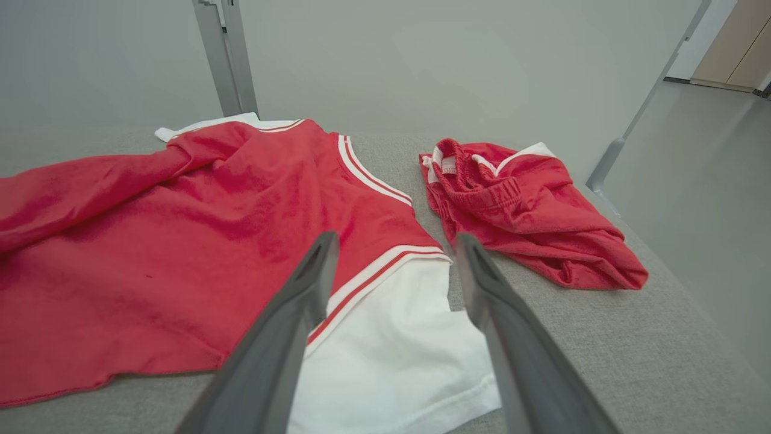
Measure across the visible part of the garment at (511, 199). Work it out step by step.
True size ≈ 18.7 cm
Edge pixels: (421, 166), (623, 240)
Apparent size = √((623 - 421)² + (240 - 166)²) = 215 px
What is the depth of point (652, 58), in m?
0.658
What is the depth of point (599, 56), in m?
0.646
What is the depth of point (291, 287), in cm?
8.1
